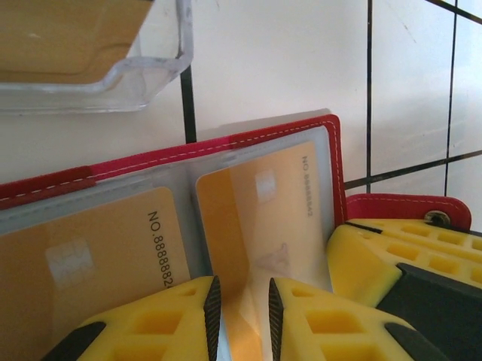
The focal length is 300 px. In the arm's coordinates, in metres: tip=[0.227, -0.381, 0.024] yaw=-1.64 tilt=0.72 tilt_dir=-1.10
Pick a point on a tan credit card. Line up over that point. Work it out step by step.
Tan credit card: at (260, 206)
Where the gripper would land: (234, 284)
Gap right in the image ~ 0.010 m
Gap up in the image ~ 0.025 m
Image right, in the arm's axes = (cos(yaw), sin(yaw)) = (cos(-1.64), sin(-1.64)) = (-0.069, -0.998)
Image up, in the arm's axes = (-sin(yaw), cos(yaw)) = (0.998, -0.069)
Move = gap right * image right + gap up * image up = 0.010 * (-0.069, -0.998) + 0.025 * (0.998, -0.069) = (0.024, -0.012) m
Goal = tip + move = (0.227, -0.381) + (0.024, -0.012) = (0.251, -0.393) m
Length of the move = sqrt(0.024**2 + (-0.012)**2) = 0.027 m
Lined up already (within 0.02 m)? 0.027 >= 0.02, so no
